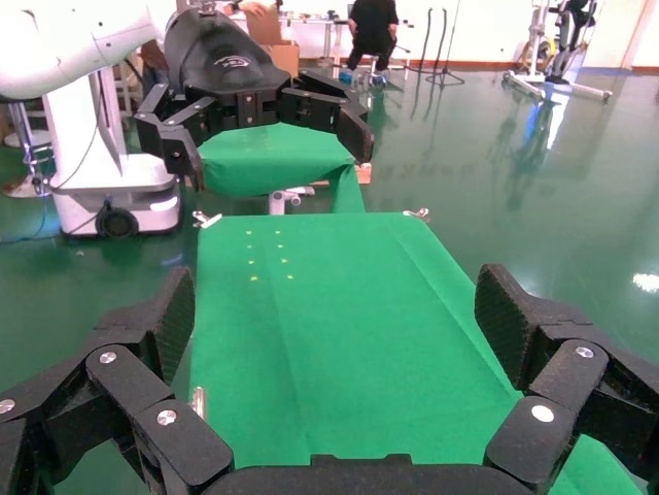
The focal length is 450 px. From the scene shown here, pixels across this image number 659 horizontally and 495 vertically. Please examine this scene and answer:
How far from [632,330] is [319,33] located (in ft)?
11.95

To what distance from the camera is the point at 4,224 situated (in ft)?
6.41

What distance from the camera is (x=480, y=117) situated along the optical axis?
3.66 metres

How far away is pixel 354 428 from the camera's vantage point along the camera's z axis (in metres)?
0.62

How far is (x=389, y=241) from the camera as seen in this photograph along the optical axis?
1024 millimetres

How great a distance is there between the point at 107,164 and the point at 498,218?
1843mm

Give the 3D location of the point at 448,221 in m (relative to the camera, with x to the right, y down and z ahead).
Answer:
(0.590, -0.130, 2.275)

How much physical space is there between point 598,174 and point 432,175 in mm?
1013

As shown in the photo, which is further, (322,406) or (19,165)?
(19,165)

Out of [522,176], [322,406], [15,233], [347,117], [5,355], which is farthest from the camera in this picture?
[522,176]

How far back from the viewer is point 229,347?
2.404 ft

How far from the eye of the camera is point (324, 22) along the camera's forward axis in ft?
13.37

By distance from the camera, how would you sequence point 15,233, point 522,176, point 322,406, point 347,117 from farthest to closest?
point 522,176 → point 15,233 → point 322,406 → point 347,117

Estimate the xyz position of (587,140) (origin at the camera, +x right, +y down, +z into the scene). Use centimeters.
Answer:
(183.0, -75.8, 327.3)

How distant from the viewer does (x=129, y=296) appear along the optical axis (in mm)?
1578

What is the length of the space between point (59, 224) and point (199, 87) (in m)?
2.00

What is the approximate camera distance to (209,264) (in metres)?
0.93

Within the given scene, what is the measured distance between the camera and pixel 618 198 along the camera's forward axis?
2531mm

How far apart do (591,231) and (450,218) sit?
66.9 cm

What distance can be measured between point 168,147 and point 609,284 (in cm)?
204.6

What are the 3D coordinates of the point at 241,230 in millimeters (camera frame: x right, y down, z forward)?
(-208, -40, 1052)

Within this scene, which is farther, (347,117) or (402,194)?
(402,194)

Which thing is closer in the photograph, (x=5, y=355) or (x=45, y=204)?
(x=5, y=355)
